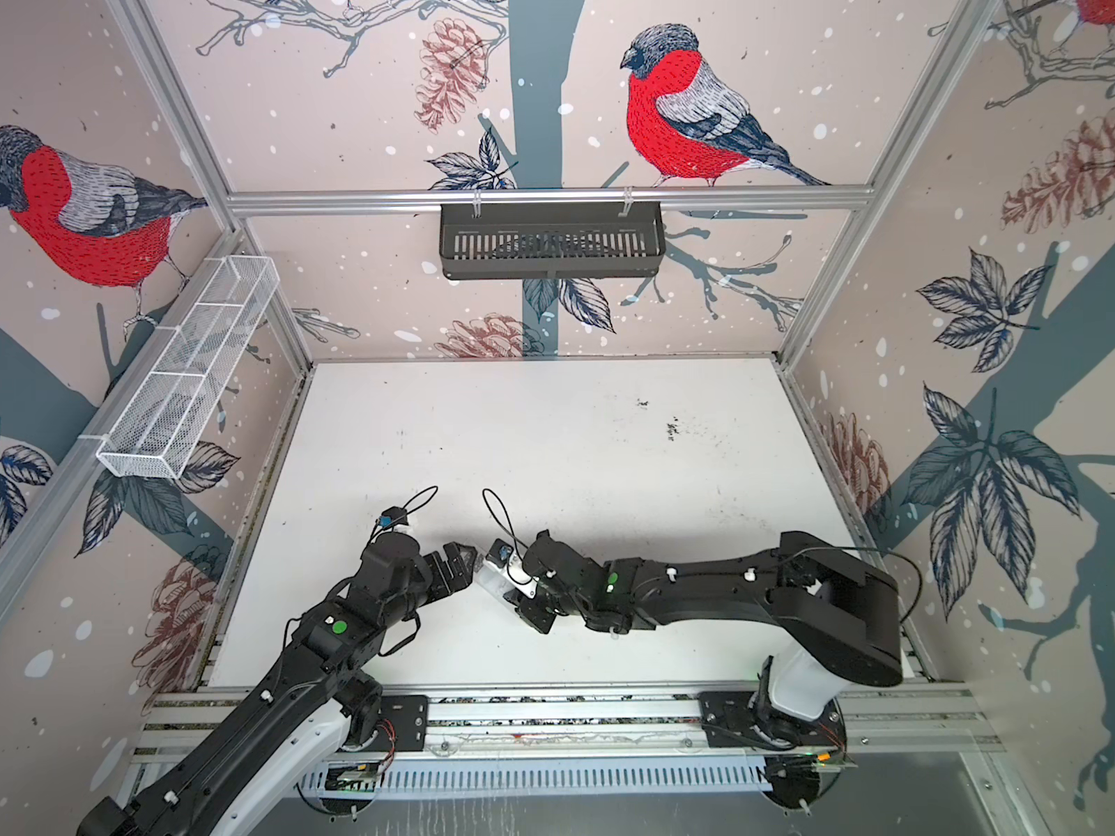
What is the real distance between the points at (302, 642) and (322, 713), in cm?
12.4
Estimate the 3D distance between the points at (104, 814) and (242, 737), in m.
0.104
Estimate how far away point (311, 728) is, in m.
0.600
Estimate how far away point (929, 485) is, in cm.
82.6
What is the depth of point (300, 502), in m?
1.007
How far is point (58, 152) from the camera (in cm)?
64.8
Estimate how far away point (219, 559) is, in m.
0.956
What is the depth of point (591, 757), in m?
0.721
